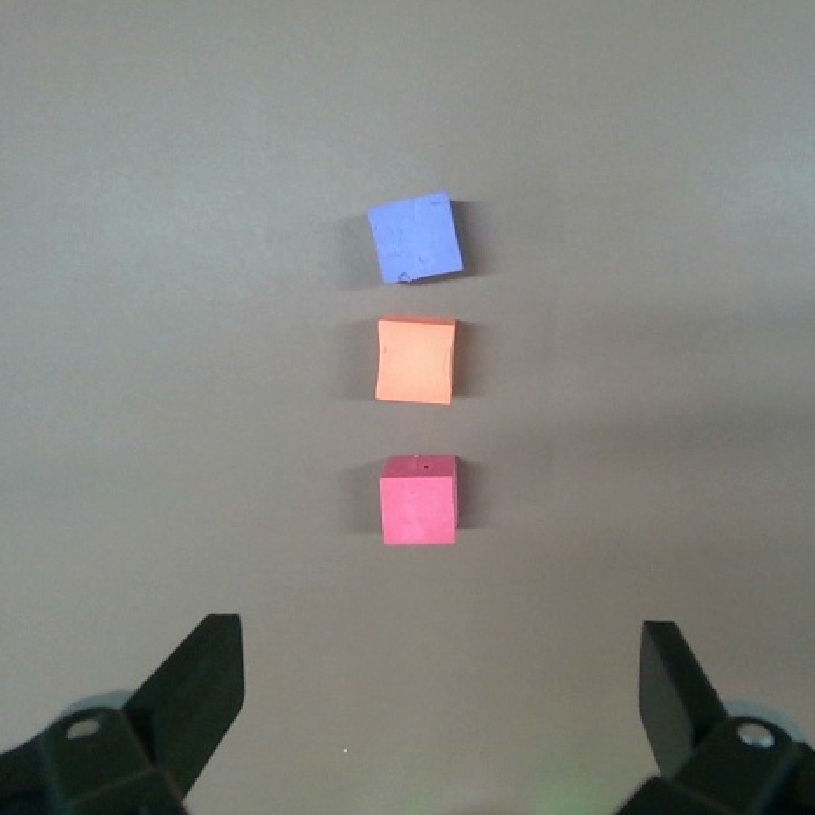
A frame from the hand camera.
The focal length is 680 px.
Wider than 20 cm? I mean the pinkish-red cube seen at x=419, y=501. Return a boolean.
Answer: false
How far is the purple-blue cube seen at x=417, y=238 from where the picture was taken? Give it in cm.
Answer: 51.6
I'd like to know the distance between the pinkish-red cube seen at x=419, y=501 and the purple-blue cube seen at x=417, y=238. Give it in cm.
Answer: 21.1
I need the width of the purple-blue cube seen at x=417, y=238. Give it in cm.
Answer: 6.3
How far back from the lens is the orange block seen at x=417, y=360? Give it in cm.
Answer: 54.4
